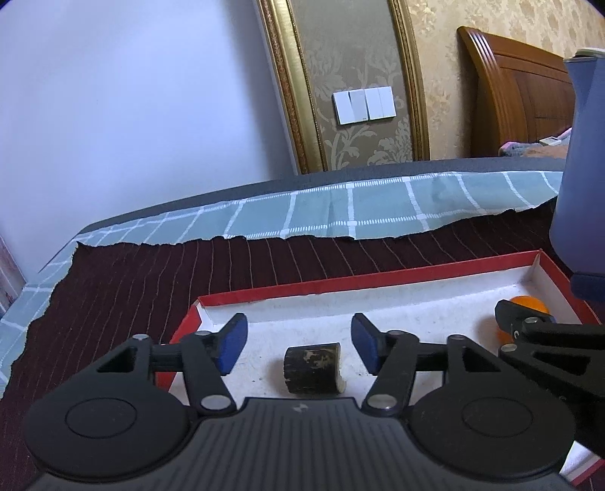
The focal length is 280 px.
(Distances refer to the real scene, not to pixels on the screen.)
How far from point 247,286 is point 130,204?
726mm

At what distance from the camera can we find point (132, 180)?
2.467 feet

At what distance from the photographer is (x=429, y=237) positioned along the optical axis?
28.6 centimetres

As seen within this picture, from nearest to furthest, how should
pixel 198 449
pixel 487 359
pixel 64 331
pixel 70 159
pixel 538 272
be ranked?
pixel 198 449
pixel 487 359
pixel 538 272
pixel 64 331
pixel 70 159

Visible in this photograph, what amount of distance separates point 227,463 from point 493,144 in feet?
3.32

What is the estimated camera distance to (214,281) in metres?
0.31

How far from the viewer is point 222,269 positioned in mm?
321

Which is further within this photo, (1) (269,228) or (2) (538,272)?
(1) (269,228)

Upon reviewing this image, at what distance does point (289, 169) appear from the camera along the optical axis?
826 mm

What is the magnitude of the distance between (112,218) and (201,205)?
1.058ft

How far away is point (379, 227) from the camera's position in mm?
335

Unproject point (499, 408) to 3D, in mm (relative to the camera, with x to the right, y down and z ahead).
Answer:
(48, 38, 48)

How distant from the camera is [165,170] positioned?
0.76m

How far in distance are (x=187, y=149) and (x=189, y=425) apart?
2.717 ft

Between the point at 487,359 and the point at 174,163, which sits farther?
the point at 174,163

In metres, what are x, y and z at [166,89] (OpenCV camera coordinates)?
(-0.377, -0.457, 0.639)

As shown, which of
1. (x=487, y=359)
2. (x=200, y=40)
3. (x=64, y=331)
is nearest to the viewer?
(x=487, y=359)

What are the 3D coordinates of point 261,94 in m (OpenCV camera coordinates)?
(-0.107, -0.436, 0.697)

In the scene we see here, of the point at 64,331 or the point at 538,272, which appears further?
the point at 64,331

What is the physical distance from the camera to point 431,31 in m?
0.61

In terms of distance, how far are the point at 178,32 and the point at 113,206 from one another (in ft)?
1.91

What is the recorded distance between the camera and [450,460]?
37 millimetres

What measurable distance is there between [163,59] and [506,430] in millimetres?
905
